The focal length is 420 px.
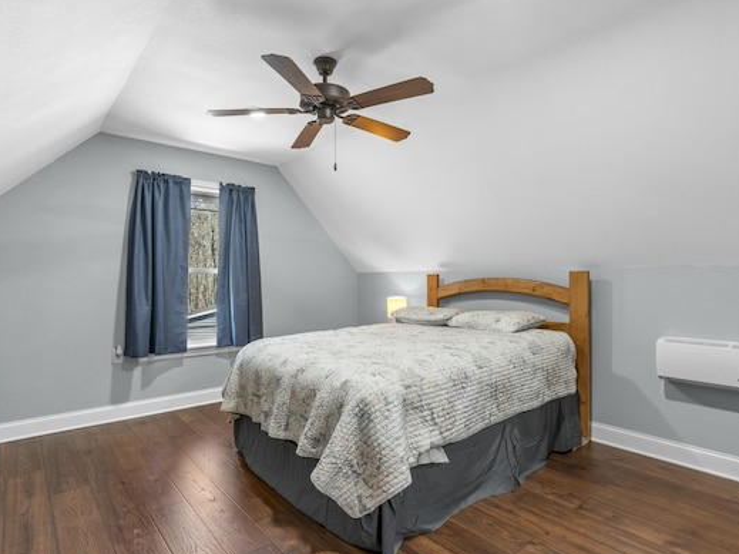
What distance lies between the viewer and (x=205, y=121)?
3.49m

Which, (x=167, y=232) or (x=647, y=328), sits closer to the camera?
(x=647, y=328)

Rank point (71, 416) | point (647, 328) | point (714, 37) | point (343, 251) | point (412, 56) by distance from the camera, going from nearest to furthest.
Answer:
point (714, 37) < point (412, 56) < point (647, 328) < point (71, 416) < point (343, 251)

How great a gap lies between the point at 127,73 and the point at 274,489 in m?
2.64

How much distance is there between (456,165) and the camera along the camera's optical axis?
11.0ft

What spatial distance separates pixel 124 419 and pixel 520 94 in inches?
161

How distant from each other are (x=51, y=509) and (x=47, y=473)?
546 mm

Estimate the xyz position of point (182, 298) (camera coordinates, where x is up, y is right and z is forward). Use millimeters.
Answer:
(-207, -1781, 4064)

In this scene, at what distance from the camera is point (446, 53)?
236 centimetres

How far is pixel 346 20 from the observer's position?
2.11m

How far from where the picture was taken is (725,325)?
8.75 feet

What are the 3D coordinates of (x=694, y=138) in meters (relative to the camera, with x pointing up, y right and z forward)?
(0.74, 1.74, 2.27)

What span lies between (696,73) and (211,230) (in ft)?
13.5

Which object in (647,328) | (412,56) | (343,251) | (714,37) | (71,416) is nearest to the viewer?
(714,37)

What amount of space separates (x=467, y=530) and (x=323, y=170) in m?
3.40

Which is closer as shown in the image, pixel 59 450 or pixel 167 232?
pixel 59 450

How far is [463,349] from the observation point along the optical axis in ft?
8.57

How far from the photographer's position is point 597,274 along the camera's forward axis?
129 inches

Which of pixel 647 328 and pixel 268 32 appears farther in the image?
pixel 647 328

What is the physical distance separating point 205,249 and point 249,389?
2236 millimetres

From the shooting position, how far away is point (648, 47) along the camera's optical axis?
2.07m

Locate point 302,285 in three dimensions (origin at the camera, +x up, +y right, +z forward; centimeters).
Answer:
(-11, -79, 504)

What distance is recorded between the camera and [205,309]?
15.0 ft
